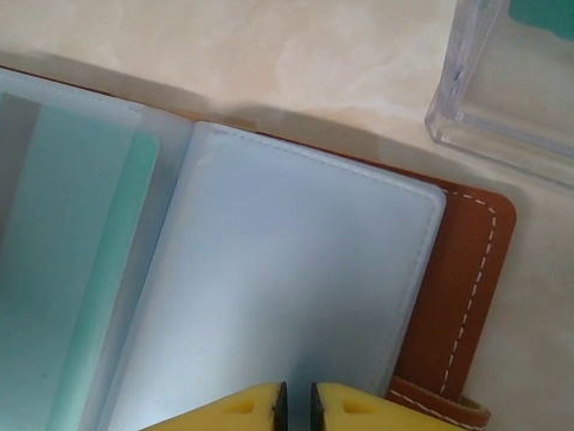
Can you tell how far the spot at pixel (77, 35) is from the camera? roughly 14 cm
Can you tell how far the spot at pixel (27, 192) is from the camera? roughly 12 cm
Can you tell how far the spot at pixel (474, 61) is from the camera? roughly 10 cm
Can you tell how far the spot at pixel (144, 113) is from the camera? roughly 11 cm
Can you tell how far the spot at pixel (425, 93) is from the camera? roughly 10 cm
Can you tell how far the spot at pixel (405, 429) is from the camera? roughly 7 cm
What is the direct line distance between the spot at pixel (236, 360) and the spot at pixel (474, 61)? roughly 8 cm
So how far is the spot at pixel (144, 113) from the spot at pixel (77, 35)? roughly 5 cm
